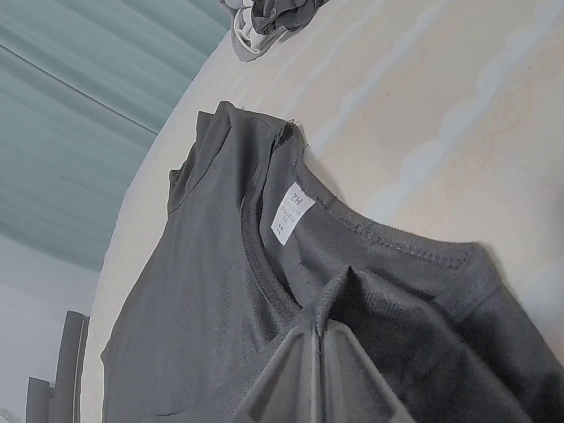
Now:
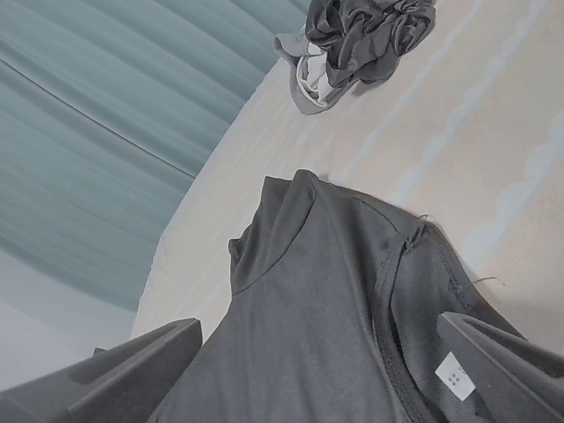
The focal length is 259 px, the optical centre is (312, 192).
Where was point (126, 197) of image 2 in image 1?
[91, 157]
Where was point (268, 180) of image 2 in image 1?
[201, 114]
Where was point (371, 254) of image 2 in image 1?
[256, 156]
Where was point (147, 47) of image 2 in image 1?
[112, 4]
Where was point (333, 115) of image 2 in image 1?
[262, 59]
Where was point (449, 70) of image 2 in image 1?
[345, 13]
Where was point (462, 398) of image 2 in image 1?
[284, 243]
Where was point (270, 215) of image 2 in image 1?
[200, 143]
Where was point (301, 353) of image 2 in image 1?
[203, 242]
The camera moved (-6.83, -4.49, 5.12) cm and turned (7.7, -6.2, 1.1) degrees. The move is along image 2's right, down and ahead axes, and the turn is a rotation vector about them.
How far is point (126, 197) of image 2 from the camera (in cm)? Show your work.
In image 1: (91, 157)
Lens distortion: too large to triangulate
Depth ≈ 153.1 cm
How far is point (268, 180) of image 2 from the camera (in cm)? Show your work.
In image 1: (201, 114)
Lens distortion: too large to triangulate
Depth ≈ 32.8 cm
